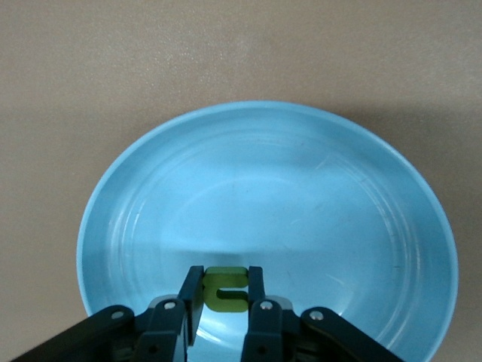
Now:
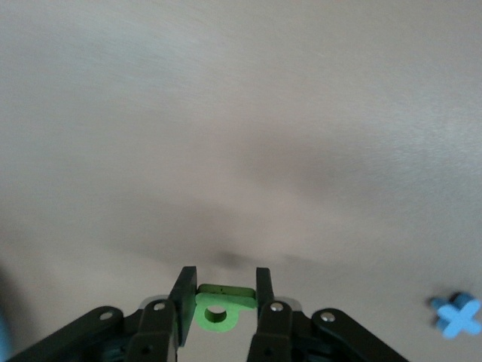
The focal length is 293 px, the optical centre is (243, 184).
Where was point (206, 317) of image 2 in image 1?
moved
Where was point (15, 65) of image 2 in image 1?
out of view
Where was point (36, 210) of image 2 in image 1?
[451, 35]
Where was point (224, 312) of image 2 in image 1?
moved
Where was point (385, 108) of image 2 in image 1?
out of view
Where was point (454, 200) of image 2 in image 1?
out of view
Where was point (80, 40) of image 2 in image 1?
out of view
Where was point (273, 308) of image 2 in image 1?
on the gripper
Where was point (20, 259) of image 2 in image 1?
[421, 124]
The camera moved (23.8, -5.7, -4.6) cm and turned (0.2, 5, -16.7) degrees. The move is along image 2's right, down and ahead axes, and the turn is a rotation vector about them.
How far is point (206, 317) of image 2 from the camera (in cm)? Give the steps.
Same point in image 1: it moved, so can't triangulate
Estimated depth: about 14.9 cm
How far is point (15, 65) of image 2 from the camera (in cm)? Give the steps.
Same point in image 1: out of view, so can't triangulate
Estimated depth: about 16.8 cm
